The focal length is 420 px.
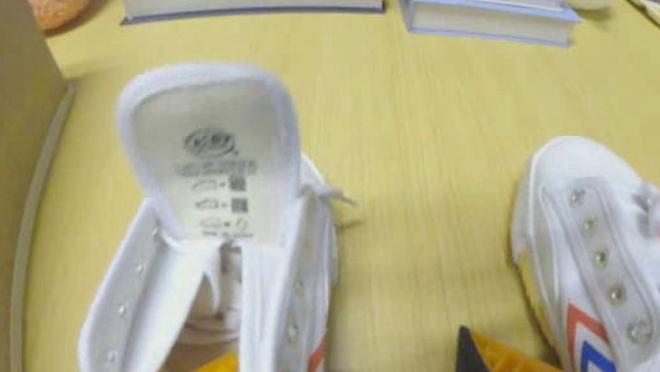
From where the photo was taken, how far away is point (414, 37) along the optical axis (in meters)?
0.339

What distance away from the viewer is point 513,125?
0.266m

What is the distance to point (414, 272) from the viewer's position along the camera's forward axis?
200 mm

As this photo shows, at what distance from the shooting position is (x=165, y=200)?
0.134 m

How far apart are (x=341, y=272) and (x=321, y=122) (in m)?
0.119

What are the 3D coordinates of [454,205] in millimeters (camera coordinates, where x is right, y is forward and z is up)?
(68, 224, -13)

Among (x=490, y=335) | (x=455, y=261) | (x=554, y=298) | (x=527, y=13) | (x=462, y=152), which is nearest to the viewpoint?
(x=554, y=298)

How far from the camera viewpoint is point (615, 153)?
24.7cm

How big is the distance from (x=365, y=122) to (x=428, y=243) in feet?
0.343

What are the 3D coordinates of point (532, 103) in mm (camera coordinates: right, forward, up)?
(149, 281, 71)

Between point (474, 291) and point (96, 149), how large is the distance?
25.8cm

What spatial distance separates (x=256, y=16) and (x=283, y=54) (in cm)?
8.0

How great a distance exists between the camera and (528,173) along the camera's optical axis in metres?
0.196

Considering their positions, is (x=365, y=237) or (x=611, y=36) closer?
(x=365, y=237)

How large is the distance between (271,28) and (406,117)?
16.9 cm

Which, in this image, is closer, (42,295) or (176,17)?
(42,295)

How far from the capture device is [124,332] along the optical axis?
11.1cm

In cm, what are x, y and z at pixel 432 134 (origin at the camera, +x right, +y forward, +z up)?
(6.5, 26.2, 3.8)

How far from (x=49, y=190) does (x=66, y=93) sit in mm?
102

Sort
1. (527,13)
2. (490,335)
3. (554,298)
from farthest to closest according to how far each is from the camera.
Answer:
1. (527,13)
2. (490,335)
3. (554,298)

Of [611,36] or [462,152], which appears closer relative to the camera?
[462,152]

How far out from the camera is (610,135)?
0.847ft

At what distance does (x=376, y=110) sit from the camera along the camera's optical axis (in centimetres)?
27.8
